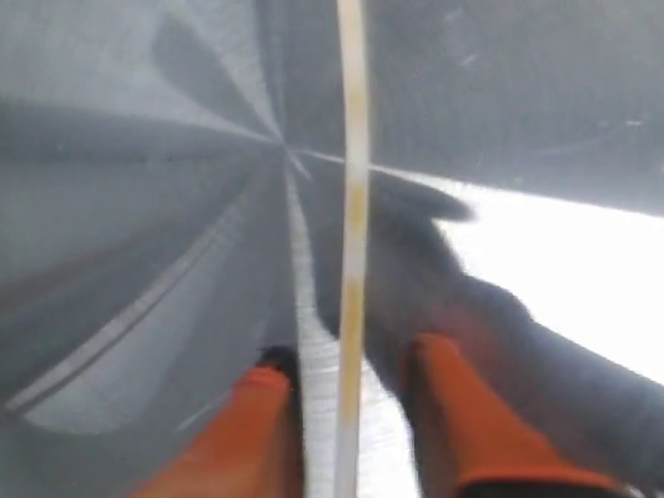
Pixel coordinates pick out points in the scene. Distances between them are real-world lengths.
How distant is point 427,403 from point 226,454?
3.5 centimetres

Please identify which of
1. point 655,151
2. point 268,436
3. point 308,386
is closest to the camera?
point 268,436

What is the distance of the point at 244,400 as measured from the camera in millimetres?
93

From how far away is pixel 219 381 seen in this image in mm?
150

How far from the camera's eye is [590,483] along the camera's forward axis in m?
0.071

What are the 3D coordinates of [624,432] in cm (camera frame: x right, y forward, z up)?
(6.0, 12.7, -3.7)

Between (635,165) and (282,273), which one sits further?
(282,273)

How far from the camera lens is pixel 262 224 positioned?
146 millimetres

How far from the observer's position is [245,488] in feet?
0.236

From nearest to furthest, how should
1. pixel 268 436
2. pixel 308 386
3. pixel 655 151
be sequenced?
pixel 268 436 < pixel 655 151 < pixel 308 386

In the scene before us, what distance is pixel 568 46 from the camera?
0.129 m

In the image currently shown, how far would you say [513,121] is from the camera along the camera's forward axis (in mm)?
131

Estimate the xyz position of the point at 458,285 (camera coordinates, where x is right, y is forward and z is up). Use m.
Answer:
(0.029, 0.138, -0.008)

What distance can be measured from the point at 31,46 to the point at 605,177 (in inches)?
5.62

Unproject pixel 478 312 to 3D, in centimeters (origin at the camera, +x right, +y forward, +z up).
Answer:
(3.3, 13.7, -1.4)

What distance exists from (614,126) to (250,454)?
0.320ft

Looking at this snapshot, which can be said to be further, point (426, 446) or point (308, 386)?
point (308, 386)

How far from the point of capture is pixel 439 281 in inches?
5.49

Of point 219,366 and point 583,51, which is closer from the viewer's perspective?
point 583,51

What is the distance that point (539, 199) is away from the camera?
5.13 inches

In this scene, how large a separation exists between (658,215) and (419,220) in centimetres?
4.9
